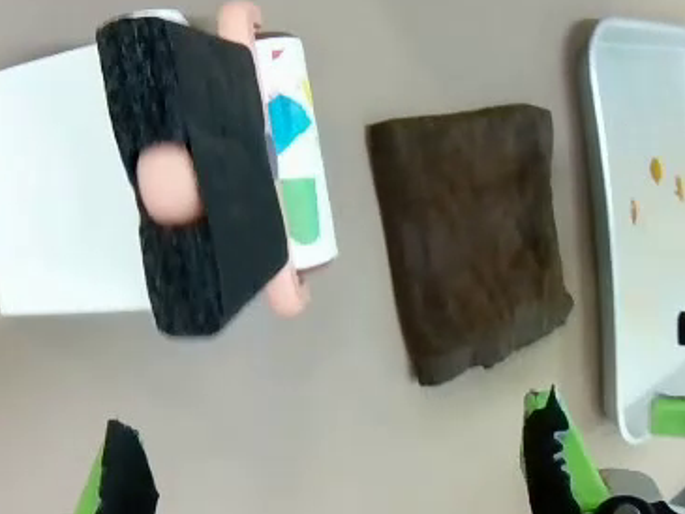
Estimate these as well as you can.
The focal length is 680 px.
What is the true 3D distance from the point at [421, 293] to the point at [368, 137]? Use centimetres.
9.9 cm
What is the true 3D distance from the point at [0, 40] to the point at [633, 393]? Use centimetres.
59.7 cm
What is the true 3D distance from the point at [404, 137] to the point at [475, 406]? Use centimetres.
19.5 cm
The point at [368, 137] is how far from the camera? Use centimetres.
39.1 cm
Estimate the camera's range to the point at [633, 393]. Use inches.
23.9 in
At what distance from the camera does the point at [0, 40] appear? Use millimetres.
262 mm
